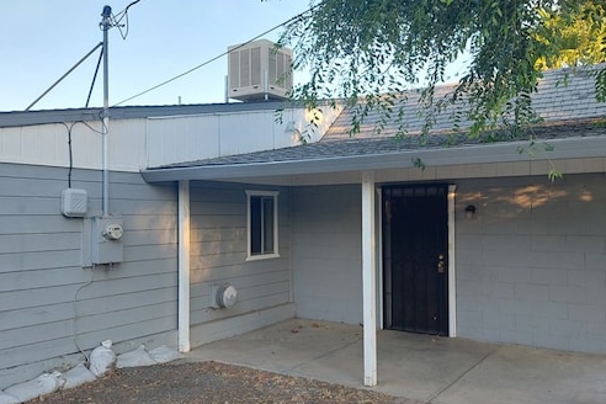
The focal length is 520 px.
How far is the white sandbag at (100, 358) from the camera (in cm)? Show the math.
Edge pixels: (89, 370), (113, 350)
Physical size ≈ 34.5 cm
Size in the image = √((113 − 89)² + (370 − 350)²) = 31 px
Depth = focal length × physical size / size in the image = 520 × 34.5 / 31 = 578.7 cm
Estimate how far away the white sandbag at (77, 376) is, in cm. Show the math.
Edge pixels: (62, 387), (96, 376)
Physical size ≈ 36.1 cm
Size in the image = √((96 − 62)² + (387 − 376)²) = 36 px
Depth = focal length × physical size / size in the image = 520 × 36.1 / 36 = 521.4 cm
